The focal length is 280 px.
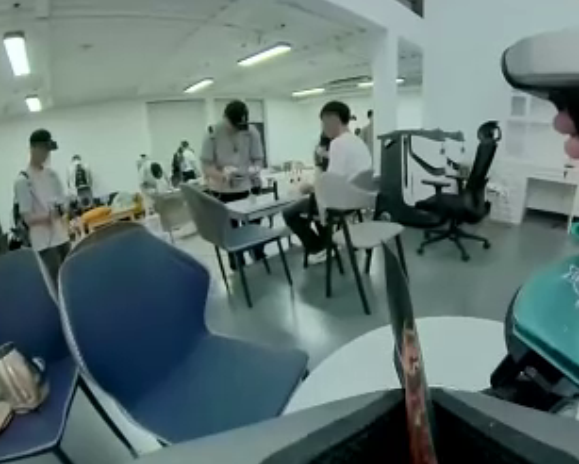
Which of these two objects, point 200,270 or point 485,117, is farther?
point 485,117

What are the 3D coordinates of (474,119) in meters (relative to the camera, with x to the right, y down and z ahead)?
(2.573, -1.771, 3.475)

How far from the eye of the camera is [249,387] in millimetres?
799

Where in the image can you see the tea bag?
(408,404)

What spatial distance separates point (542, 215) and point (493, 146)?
2.376 meters

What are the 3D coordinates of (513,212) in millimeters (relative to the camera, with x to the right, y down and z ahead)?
(2871, -321, 2943)

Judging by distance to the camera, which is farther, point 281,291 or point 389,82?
point 389,82

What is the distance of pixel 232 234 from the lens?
219.6cm

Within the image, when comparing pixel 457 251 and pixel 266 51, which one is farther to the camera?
pixel 266 51

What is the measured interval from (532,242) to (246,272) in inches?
120.37

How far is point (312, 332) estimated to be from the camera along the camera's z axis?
175.8 centimetres

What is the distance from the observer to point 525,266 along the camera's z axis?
194.9 cm

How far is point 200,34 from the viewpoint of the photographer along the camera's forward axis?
4.147 m

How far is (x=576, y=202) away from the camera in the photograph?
2486mm

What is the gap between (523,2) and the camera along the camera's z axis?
249.5 cm

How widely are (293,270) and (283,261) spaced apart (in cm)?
39.9

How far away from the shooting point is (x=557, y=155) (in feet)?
8.496

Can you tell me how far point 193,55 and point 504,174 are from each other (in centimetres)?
556.3
